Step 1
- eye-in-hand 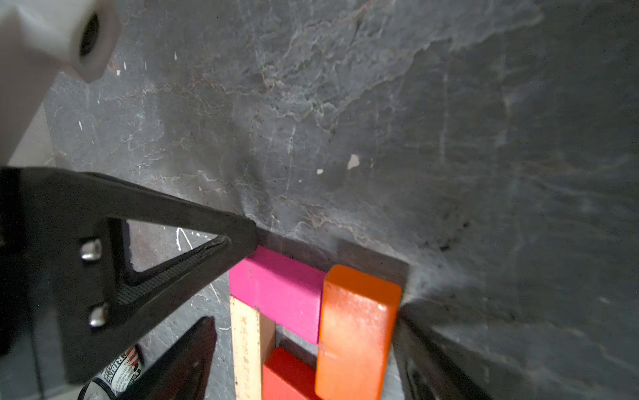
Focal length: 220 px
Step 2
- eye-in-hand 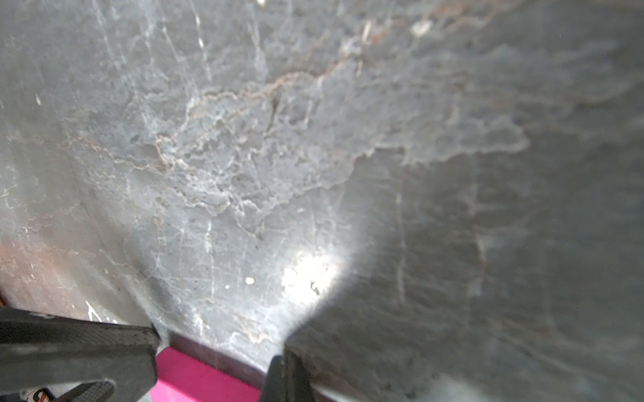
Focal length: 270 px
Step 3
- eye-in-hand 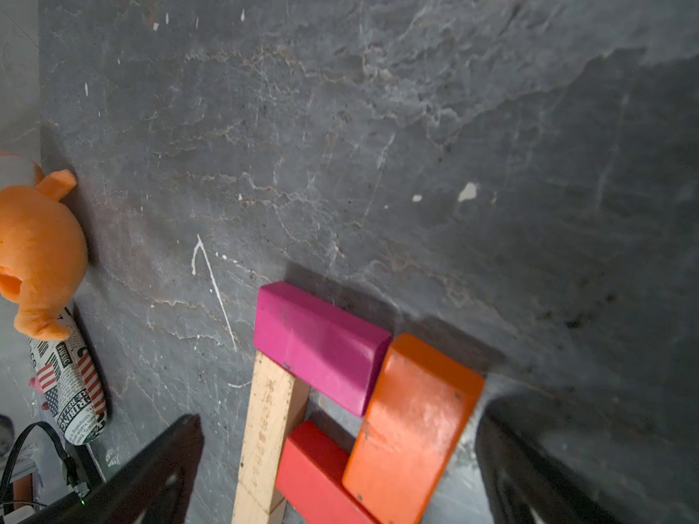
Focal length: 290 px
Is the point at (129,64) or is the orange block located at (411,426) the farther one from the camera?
point at (129,64)
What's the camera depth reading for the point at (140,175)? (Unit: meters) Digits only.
0.21
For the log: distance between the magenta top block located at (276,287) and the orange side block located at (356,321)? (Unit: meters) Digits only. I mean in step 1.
0.04
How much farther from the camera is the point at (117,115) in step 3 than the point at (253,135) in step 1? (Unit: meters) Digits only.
0.10
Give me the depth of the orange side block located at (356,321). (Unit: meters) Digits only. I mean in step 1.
0.09
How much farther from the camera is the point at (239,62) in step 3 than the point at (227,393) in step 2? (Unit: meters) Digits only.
0.04
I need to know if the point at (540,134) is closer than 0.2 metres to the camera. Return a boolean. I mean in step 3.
True
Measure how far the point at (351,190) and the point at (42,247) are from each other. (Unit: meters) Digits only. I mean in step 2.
0.20
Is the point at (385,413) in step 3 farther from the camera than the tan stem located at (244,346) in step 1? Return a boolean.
False
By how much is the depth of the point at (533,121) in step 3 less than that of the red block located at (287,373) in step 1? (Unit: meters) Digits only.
0.04
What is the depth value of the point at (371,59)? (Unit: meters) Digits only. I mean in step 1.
0.08
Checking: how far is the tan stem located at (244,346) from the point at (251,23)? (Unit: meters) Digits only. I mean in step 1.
0.16
